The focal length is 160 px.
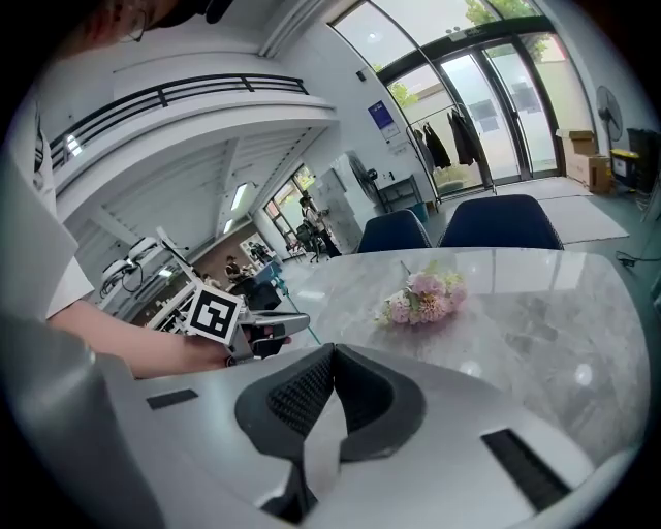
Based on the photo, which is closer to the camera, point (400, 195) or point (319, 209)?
point (400, 195)

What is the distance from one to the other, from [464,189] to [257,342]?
4149mm

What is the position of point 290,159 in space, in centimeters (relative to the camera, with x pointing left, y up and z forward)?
(120.1, 301.2, 388.2)

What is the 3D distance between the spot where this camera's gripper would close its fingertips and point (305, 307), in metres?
0.63

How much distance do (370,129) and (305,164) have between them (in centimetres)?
205.8

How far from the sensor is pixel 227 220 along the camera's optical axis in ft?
15.53

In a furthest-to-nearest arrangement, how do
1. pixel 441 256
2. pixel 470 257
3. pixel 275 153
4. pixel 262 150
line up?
pixel 275 153 → pixel 262 150 → pixel 441 256 → pixel 470 257

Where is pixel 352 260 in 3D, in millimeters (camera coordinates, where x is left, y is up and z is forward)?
(-106, 21, 821)

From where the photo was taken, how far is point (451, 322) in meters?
0.27

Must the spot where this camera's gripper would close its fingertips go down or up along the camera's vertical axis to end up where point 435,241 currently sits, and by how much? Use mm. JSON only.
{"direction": "up", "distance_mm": 401}

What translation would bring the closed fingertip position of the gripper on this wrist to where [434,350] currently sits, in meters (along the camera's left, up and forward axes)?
(-0.205, -0.115, 0.144)

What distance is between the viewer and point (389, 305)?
391 mm

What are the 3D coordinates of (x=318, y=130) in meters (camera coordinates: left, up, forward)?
(0.335, 3.181, 3.012)

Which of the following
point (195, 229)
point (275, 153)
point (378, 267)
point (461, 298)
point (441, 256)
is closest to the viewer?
point (461, 298)

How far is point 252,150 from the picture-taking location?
8.454 feet

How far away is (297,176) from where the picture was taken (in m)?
4.49

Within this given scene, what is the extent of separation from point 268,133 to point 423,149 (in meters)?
2.94

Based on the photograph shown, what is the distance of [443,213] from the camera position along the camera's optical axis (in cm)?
250.3

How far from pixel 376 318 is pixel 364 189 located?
2769 mm

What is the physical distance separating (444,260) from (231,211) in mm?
5616

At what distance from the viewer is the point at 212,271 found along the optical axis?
5.04 meters

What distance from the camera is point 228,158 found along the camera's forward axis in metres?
2.10

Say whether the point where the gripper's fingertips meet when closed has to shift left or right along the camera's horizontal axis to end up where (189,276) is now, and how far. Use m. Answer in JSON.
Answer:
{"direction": "left", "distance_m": 1.429}

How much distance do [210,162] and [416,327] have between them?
11.480ft

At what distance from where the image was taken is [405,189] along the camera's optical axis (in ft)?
9.51

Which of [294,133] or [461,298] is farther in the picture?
[294,133]

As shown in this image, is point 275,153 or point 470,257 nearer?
point 470,257
